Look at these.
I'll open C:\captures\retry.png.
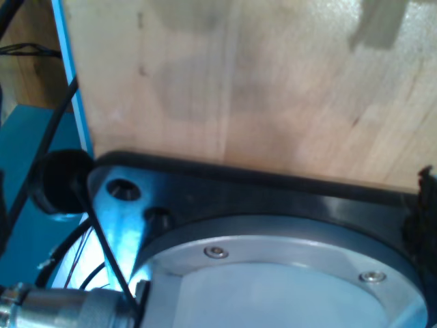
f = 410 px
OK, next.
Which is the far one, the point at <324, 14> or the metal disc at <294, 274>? The metal disc at <294, 274>
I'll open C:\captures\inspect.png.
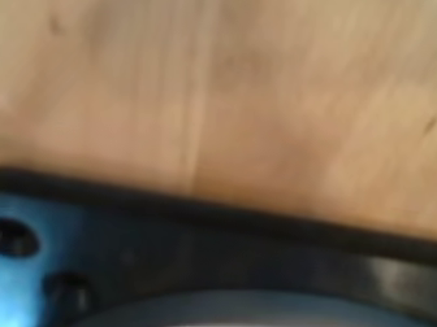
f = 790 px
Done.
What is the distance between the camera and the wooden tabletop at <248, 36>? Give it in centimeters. 11.0 cm
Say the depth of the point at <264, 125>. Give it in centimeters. 12.1 cm
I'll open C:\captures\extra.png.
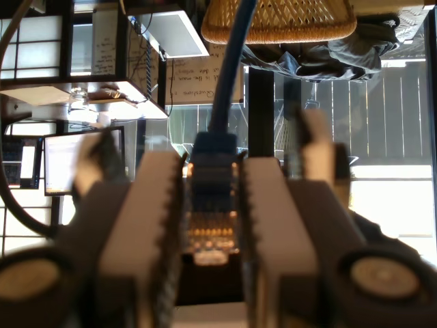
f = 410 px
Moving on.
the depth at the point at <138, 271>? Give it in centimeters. 7.7 cm
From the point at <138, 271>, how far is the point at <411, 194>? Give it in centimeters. 358.8 cm
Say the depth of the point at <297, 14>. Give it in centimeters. 133.1 cm
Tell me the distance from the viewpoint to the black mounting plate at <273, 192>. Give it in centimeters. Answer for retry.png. 12.5 cm
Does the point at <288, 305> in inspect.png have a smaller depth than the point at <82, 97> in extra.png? Yes
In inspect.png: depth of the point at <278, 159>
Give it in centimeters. 12.5 cm
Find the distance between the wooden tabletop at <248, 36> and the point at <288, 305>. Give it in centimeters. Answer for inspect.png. 5.2 cm
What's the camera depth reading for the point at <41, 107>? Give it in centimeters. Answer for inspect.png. 12.3 cm
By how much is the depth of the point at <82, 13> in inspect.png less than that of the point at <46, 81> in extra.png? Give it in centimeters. 163.7 cm
